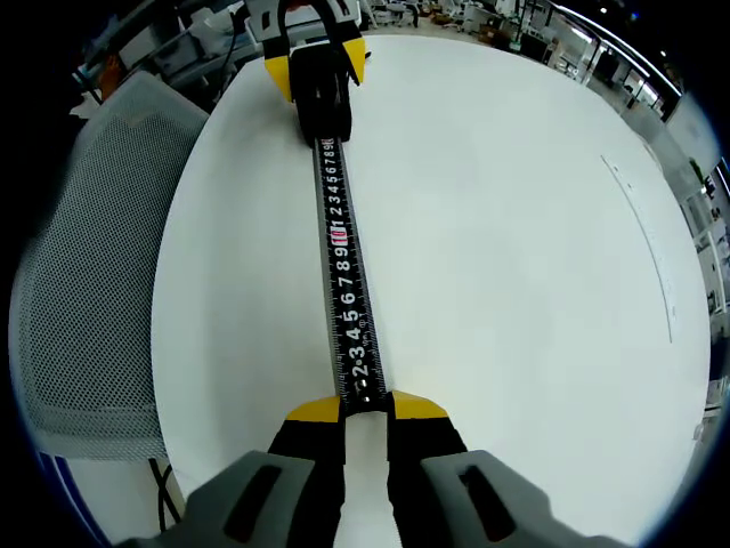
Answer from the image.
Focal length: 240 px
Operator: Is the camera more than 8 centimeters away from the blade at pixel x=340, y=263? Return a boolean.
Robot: true
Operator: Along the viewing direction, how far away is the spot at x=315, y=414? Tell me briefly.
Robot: Close to 8.1 centimeters.
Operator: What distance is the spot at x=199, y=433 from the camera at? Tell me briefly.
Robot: It's about 11.5 centimeters away.
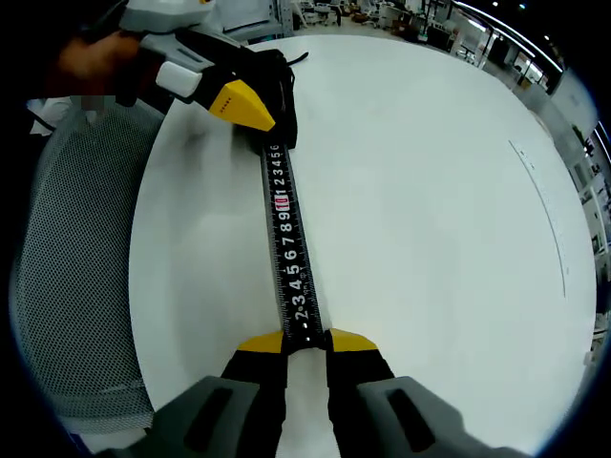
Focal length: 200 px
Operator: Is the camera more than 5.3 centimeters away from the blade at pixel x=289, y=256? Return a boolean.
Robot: true
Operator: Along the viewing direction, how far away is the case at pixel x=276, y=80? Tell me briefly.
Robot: Close to 11.6 centimeters.
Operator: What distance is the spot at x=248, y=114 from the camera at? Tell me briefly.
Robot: It's about 11.7 centimeters away.
